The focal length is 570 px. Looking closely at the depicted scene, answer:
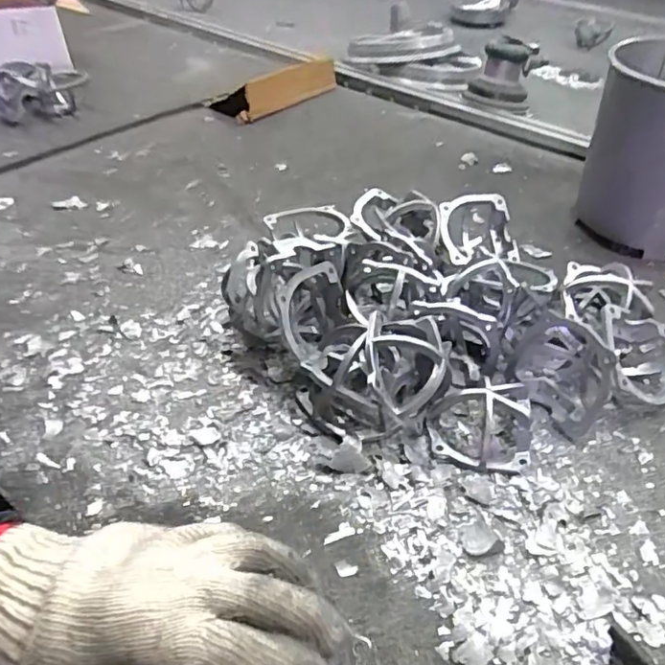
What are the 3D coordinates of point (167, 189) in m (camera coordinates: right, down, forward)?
(-0.209, -0.179, 0.786)

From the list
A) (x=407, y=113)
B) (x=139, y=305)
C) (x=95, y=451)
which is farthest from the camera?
(x=407, y=113)

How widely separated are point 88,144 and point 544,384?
729 millimetres

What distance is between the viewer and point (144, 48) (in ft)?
4.06

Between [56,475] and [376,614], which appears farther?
[56,475]

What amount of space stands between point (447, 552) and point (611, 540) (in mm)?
116

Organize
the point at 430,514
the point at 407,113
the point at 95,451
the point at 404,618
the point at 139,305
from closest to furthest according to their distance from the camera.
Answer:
the point at 404,618 < the point at 430,514 < the point at 95,451 < the point at 139,305 < the point at 407,113

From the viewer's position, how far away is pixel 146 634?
24.7cm

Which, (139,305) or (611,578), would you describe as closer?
(611,578)

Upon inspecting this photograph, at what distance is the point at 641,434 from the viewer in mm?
444

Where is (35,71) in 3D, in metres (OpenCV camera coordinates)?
(-0.426, -0.371, 0.924)

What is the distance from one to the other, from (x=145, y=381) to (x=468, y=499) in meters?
0.28

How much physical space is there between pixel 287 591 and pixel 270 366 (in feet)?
0.85

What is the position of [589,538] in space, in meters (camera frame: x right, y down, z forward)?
(0.177, 0.142, 0.368)

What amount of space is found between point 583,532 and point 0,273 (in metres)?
0.60

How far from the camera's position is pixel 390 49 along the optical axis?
1.11m

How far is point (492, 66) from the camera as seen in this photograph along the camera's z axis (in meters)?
0.99

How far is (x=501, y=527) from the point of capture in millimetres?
376

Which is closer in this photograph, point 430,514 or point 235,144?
point 430,514

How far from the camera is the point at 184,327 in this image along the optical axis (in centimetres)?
55.5

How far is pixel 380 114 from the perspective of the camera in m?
1.01

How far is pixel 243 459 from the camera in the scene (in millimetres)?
429

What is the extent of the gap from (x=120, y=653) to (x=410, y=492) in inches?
8.56
